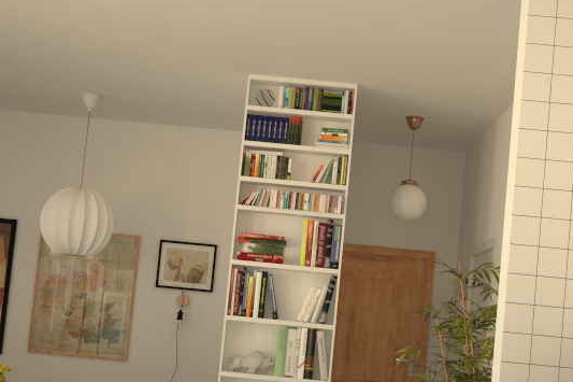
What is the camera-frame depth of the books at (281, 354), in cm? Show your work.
Edge pixels: (282, 325), (278, 376)
True size across the line of sight ≈ 33.3 cm
Apparent size = √((282 − 278)² + (376 − 325)²) = 51 px
Focal length ≈ 950 px
Distance from the camera = focal length × true size / apparent size = 950 × 33.3 / 51 = 620.3 cm
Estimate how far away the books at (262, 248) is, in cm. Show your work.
Edge pixels: (239, 243), (284, 247)
True size across the line of sight ≈ 29.3 cm
Apparent size = √((284 − 239)² + (247 − 243)²) = 45 px
Distance from the camera = focal length × true size / apparent size = 950 × 29.3 / 45 = 618.6 cm
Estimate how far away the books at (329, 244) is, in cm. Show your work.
Edge pixels: (330, 220), (326, 267)
True size across the line of sight ≈ 30.7 cm
Apparent size = √((330 − 326)² + (267 − 220)²) = 47 px
Distance from the camera = focal length × true size / apparent size = 950 × 30.7 / 47 = 620.5 cm
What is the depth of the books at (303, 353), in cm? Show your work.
Edge pixels: (303, 327), (300, 379)
True size across the line of sight ≈ 33.4 cm
Apparent size = √((303 − 300)² + (379 − 327)²) = 52 px
Distance from the camera = focal length × true size / apparent size = 950 × 33.4 / 52 = 610.2 cm
